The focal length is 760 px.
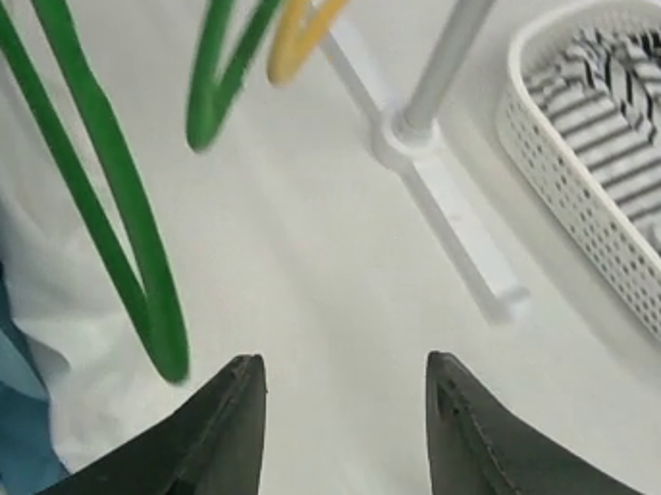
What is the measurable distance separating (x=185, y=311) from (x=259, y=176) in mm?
136

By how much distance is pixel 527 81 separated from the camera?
70.6 cm

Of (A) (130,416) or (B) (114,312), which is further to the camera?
(A) (130,416)

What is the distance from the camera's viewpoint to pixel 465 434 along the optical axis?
9.8cm

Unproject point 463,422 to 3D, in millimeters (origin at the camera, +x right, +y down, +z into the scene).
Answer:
(18, 24, 103)

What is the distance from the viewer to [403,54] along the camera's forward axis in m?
0.73

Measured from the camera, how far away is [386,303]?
605 mm

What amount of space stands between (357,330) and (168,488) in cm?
51.1

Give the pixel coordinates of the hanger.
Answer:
(106, 141)

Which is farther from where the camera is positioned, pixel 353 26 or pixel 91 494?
pixel 353 26

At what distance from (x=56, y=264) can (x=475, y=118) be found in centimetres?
47.7

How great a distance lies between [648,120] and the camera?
678 millimetres

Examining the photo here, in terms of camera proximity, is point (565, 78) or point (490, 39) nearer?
point (565, 78)

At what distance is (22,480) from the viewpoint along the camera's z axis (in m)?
0.47

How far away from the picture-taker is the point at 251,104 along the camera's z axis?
2.173ft

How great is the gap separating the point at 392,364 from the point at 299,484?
11.8cm

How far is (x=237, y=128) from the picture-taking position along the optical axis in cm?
64.7

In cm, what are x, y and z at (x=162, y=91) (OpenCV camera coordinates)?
(-14.2, -13.2, 64.5)
